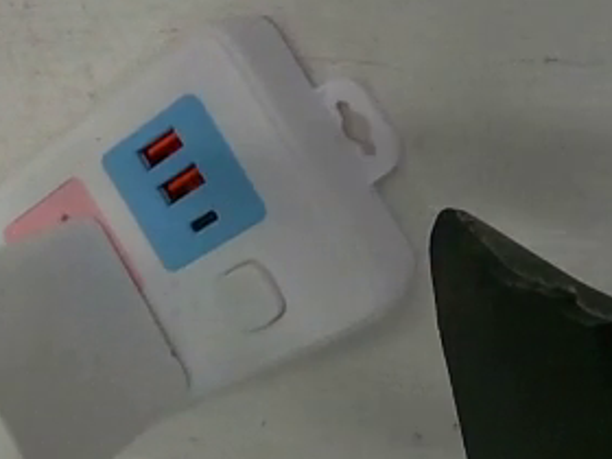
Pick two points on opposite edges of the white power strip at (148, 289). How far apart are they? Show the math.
True size: about 7.4 cm
Edge pixels: (59, 140), (209, 392)
Apparent size = sqrt((209 - 59)^2 + (392 - 140)^2) = 293 px
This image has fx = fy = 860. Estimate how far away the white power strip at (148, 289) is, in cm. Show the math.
Depth = focal length * true size / apparent size = 860 * 7.4 / 293 = 21.7 cm
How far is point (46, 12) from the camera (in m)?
0.25
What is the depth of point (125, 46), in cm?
24.1
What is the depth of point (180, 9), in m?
0.23
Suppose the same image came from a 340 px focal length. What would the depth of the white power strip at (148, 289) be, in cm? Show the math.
Depth = focal length * true size / apparent size = 340 * 7.4 / 293 = 8.6 cm
